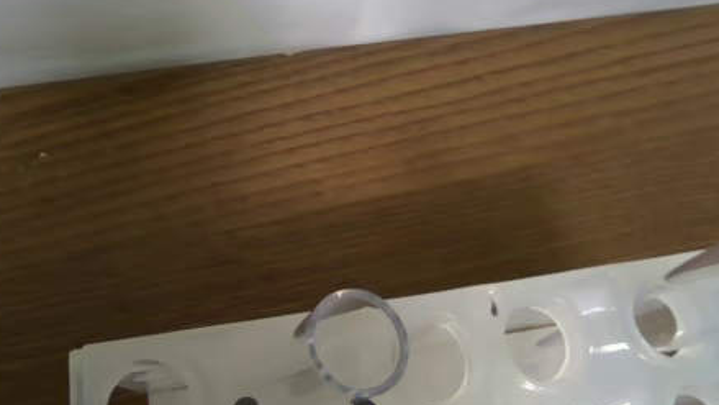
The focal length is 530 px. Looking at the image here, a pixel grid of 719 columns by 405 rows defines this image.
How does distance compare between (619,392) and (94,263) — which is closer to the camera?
(619,392)

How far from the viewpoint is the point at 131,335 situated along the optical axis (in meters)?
0.19

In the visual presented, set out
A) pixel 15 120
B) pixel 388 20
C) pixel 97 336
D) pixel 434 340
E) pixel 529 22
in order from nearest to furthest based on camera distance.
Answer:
pixel 434 340, pixel 97 336, pixel 15 120, pixel 388 20, pixel 529 22

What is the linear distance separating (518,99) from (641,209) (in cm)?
7.4

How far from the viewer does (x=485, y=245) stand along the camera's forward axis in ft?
0.76

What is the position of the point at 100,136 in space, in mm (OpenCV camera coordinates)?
(-110, -28, 217)

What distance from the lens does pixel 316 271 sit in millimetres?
211

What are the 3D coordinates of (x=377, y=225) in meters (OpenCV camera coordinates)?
(0.007, 0.010, 0.224)

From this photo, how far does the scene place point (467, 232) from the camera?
23.1 centimetres

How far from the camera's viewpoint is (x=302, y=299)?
205 millimetres

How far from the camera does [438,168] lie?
241mm

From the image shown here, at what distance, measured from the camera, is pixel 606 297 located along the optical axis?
0.432 ft

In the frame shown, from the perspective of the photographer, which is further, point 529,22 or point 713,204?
point 529,22

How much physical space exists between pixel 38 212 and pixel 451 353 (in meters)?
0.17

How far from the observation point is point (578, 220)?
245mm

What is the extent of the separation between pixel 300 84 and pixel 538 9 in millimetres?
125

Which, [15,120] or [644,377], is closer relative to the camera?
[644,377]

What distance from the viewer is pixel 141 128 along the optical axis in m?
0.22

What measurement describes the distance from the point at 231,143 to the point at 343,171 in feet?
0.16

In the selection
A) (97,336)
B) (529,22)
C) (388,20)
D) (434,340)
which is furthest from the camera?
(529,22)

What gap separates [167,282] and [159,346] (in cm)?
9.8

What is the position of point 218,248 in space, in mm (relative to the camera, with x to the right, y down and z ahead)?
(-56, 18, 207)

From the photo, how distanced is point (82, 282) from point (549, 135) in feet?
0.70
